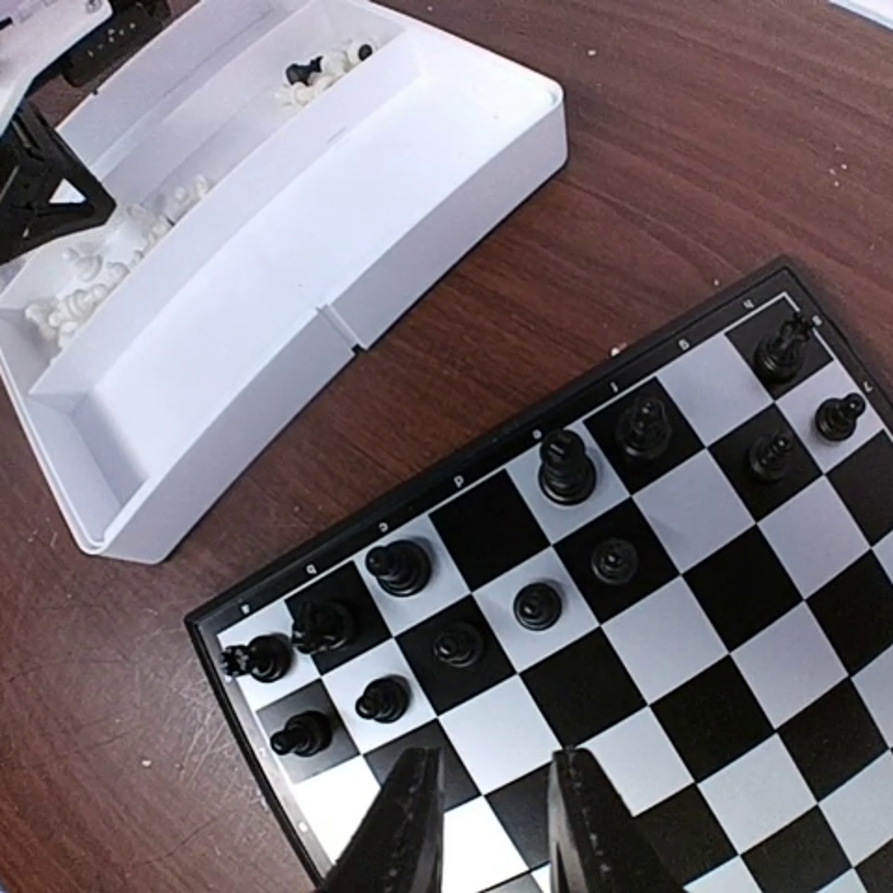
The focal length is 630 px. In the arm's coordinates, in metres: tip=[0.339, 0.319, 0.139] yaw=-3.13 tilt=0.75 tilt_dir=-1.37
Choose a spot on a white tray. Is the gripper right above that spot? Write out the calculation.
White tray: pixel (350, 196)
Spot straight below the gripper: (553, 712)
Error right in the image ≈ -0.085 m
Error up in the image ≈ 0.225 m
Image right, in the arm's axes = (cos(yaw), sin(yaw)) = (cos(-3.13), sin(-3.13)) = (-1.000, -0.012)
Image up, in the arm's axes = (-sin(yaw), cos(yaw)) = (0.012, -1.000)
Move = error right × image right + error up × image up = -0.085 × (-1.000, -0.012) + 0.225 × (0.012, -1.000) = (0.088, -0.224) m
New position = tip + move = (0.339, 0.319) + (0.088, -0.224) = (0.427, 0.095) m
Distance to move = √(0.088² + (-0.224)²) = 0.241 m
Lined up (within 0.02 m)? 0.241 ≥ 0.02, so no
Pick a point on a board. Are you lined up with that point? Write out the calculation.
Board: pixel (813, 698)
Spot straight below the gripper: (553, 712)
Error right in the image ≈ 0.089 m
Error up in the image ≈ -0.003 m
Image right, in the arm's axes = (cos(yaw), sin(yaw)) = (cos(-3.13), sin(-3.13)) = (-1.000, -0.012)
Image up, in the arm's axes = (-sin(yaw), cos(yaw)) = (0.012, -1.000)
Move = error right × image right + error up × image up = 0.089 × (-1.000, -0.012) + (-0.003) × (0.012, -1.000) = (-0.089, 0.002) m
New position = tip + move = (0.339, 0.319) + (-0.089, 0.002) = (0.250, 0.321) m
Distance to move = √((-0.089)² + 0.002²) = 0.089 m
Lined up (within 0.02 m)? 0.089 ≥ 0.02, so no
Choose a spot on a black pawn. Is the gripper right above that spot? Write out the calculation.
Black pawn: pixel (838, 413)
Spot straight below the gripper: (553, 712)
Error right in the image ≈ 0.104 m
Error up in the image ≈ 0.092 m
Image right, in the arm's axes = (cos(yaw), sin(yaw)) = (cos(-3.13), sin(-3.13)) = (-1.000, -0.012)
Image up, in the arm's axes = (-sin(yaw), cos(yaw)) = (0.012, -1.000)
Move = error right × image right + error up × image up = 0.104 × (-1.000, -0.012) + 0.092 × (0.012, -1.000) = (-0.103, -0.093) m
New position = tip + move = (0.339, 0.319) + (-0.103, -0.093) = (0.236, 0.226) m
Distance to move = √((-0.103)² + (-0.093)²) = 0.139 m
Lined up (within 0.02 m)? 0.139 ≥ 0.02, so no
